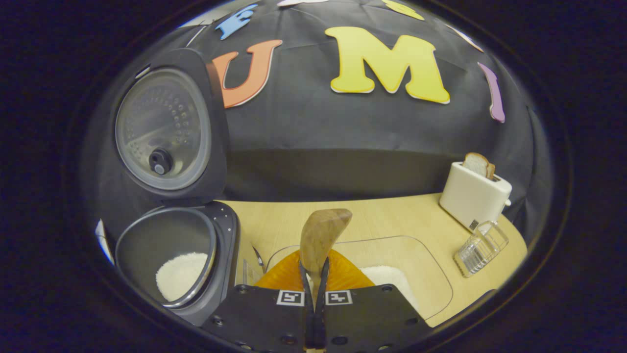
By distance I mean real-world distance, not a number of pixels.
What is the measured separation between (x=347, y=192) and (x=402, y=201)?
7.29 inches

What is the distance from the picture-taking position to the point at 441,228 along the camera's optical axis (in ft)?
1.040

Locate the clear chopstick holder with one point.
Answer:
[481, 246]

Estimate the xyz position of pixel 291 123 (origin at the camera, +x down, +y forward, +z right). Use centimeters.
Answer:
(-21.5, 41.3, -5.3)

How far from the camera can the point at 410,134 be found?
0.358 metres

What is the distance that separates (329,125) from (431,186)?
0.411 meters

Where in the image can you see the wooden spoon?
(321, 235)

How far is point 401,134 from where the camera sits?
36.5 centimetres

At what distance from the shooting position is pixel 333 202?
48.1cm

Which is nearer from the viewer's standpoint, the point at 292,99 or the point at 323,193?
the point at 292,99

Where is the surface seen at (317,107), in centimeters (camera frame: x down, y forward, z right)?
(-25.8, 38.0, 1.8)

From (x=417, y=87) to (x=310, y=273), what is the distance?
52.0cm

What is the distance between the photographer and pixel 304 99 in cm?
37.5

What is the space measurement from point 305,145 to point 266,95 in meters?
0.217

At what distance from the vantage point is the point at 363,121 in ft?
1.231

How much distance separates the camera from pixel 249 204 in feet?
1.593

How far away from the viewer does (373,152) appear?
409 millimetres

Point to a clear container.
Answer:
[421,260]

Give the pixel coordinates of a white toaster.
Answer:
[474, 195]

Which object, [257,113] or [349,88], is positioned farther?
[257,113]

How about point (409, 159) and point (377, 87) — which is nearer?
point (377, 87)
